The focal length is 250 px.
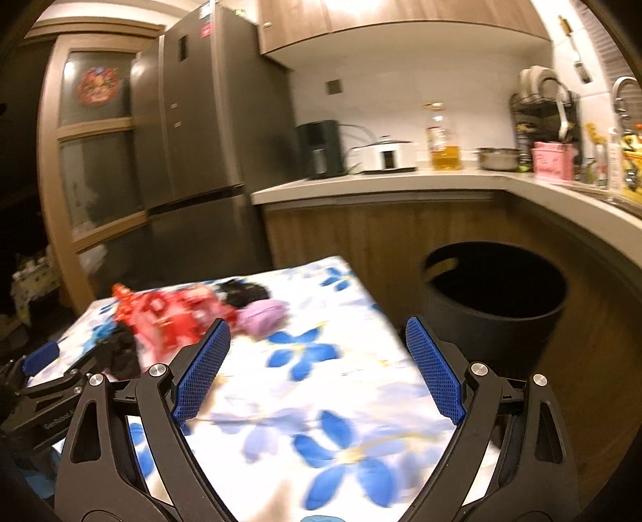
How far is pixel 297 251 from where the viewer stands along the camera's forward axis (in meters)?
1.024

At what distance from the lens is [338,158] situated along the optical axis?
1.158 m

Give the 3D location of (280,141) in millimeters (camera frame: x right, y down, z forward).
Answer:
(-198, -598, 1182)

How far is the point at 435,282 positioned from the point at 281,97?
128.8 cm

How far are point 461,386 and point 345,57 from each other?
1.571 meters

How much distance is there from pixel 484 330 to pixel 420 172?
81.9cm

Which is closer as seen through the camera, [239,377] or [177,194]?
[239,377]

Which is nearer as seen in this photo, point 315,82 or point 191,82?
point 191,82

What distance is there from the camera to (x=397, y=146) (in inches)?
37.08

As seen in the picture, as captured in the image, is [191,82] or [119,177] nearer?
[191,82]

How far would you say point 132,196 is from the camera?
1131 mm

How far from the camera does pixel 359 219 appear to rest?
883 millimetres

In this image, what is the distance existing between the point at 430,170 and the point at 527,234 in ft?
1.801

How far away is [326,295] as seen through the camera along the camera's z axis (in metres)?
0.443

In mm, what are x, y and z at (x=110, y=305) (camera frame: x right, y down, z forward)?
(-551, 133, 464)

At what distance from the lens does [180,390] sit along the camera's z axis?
6.5 cm

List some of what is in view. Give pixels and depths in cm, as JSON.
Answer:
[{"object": "black bin", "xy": [493, 305], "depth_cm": 35.3}]

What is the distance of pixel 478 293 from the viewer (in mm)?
366
